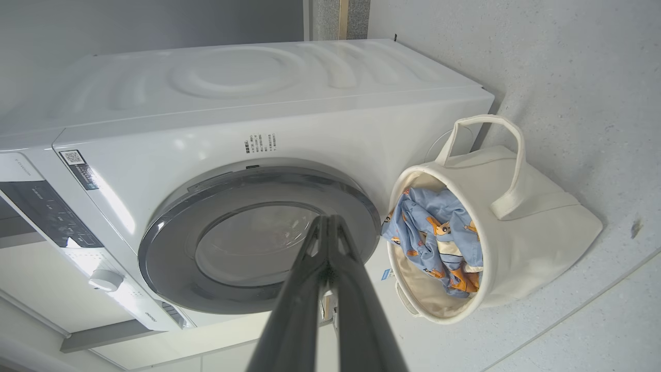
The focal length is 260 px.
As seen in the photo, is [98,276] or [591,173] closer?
[591,173]

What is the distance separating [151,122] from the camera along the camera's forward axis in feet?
1.221

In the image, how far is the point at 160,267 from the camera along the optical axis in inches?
19.92

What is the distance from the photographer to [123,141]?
354 mm

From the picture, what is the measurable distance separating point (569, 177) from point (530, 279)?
0.179m

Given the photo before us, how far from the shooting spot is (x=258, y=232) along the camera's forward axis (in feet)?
1.707

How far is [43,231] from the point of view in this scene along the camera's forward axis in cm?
44.3

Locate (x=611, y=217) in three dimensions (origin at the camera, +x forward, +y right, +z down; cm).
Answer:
(35.7, 41.7, 1.8)

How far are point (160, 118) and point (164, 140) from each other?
0.041 meters

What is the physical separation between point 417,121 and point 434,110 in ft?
0.110

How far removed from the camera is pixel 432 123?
455 mm

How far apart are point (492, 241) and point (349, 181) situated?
0.244 m

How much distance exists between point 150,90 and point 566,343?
2.905 ft

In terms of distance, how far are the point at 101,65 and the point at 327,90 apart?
494 mm

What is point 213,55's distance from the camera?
0.554 meters

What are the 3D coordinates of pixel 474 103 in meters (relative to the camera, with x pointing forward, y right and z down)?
(0.451, 0.259, -0.183)

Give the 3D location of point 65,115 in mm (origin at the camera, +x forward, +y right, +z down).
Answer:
(382, -415, -141)

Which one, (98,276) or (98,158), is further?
(98,276)

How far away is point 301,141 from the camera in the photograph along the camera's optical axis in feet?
1.368

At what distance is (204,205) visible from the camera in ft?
1.335

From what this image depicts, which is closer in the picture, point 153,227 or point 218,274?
point 153,227
